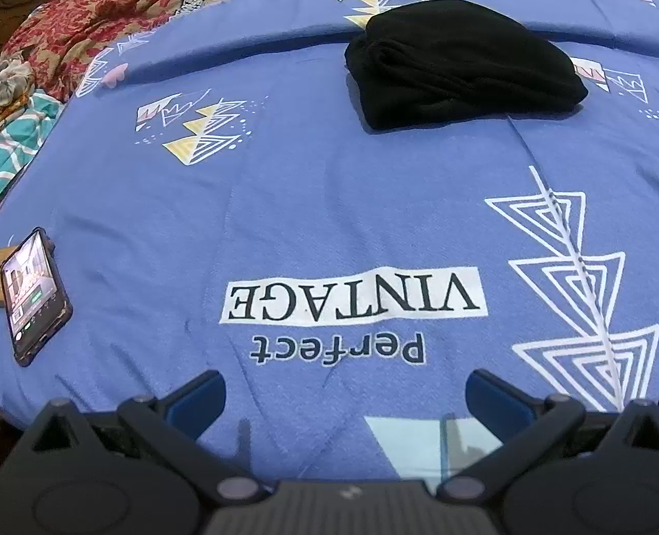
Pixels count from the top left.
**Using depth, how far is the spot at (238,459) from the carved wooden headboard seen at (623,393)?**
Carved wooden headboard not visible

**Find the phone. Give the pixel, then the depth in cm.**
(34,294), 27.4 cm

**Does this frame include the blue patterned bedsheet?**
Yes

